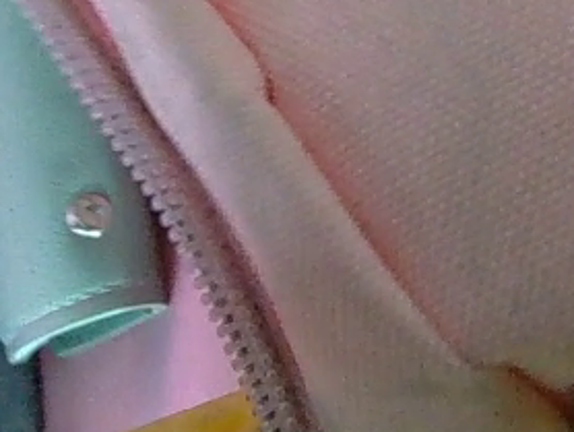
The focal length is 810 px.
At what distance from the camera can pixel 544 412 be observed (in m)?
0.077

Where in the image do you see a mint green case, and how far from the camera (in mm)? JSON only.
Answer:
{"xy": [36, 153], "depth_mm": 108}

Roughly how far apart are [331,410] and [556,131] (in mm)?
32

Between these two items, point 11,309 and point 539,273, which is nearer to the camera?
point 539,273

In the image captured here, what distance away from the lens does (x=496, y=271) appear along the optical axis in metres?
0.071

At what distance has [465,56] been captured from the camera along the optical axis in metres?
0.070

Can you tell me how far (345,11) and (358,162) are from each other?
0.046ft

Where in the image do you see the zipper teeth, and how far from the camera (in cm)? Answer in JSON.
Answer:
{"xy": [209, 259], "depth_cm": 7.8}

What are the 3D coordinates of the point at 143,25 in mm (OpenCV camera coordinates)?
(-13, -17, 75)

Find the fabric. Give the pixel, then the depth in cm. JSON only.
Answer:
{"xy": [529, 238], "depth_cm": 6.9}

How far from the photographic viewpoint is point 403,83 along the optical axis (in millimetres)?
72

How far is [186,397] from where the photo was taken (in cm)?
12.2

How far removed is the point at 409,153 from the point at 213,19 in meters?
0.022

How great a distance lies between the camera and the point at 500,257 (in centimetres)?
7.1

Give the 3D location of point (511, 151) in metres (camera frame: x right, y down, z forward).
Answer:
(0.020, -0.006, 0.069)

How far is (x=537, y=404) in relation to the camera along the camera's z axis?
7.7 cm

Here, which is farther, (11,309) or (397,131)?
(11,309)

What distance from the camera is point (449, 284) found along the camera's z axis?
0.073m
